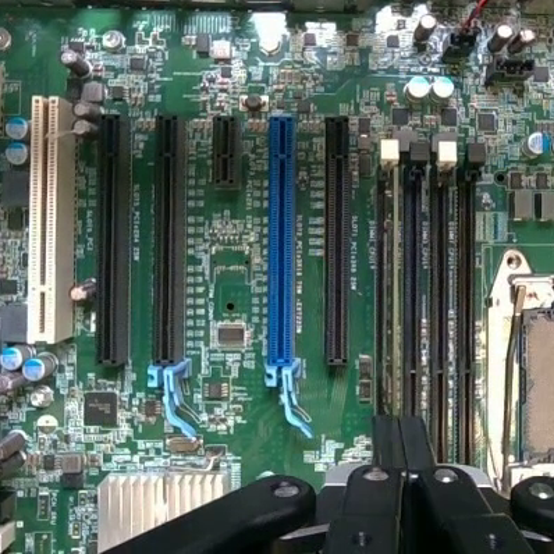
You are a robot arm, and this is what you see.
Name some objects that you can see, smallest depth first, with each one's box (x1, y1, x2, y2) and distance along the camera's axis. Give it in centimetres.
- white PCI slot: [26, 96, 77, 344]; 19.0 cm
- cylindrical capacitor: [22, 352, 58, 381]; 19.4 cm
- blue PCIe slot: [264, 116, 312, 437]; 19.8 cm
- cylindrical capacitor: [60, 49, 92, 78]; 19.9 cm
- black PCIe slot: [95, 114, 132, 366]; 19.9 cm
- black PCIe slot: [152, 116, 188, 365]; 20.1 cm
- black PCIe slot: [324, 117, 352, 367]; 20.2 cm
- cylindrical capacitor: [413, 14, 437, 45]; 20.3 cm
- cylindrical capacitor: [487, 24, 514, 54]; 20.3 cm

